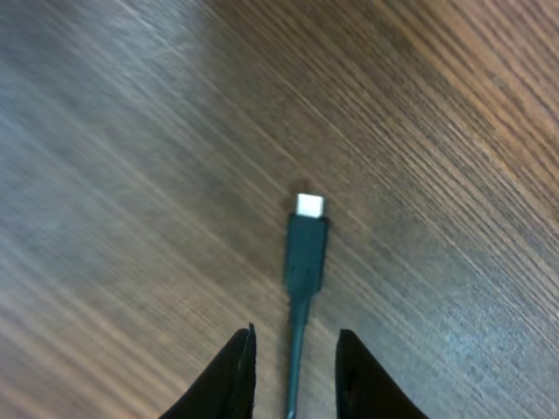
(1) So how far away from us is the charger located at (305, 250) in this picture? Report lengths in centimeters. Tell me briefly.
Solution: Measured from the camera, the charger located at (305, 250) is 11.6 cm away.
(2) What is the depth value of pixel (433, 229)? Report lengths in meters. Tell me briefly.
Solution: From the lens, pixel (433, 229) is about 0.116 m away.
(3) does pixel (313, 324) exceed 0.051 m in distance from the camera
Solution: yes
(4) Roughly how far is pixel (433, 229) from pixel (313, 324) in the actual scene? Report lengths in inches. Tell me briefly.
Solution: Between pixel (433, 229) and pixel (313, 324), the distance is 1.9 in.
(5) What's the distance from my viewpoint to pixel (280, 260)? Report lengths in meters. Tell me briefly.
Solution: The z-distance from the camera to pixel (280, 260) is 0.119 m.
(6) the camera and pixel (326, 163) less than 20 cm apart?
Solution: yes
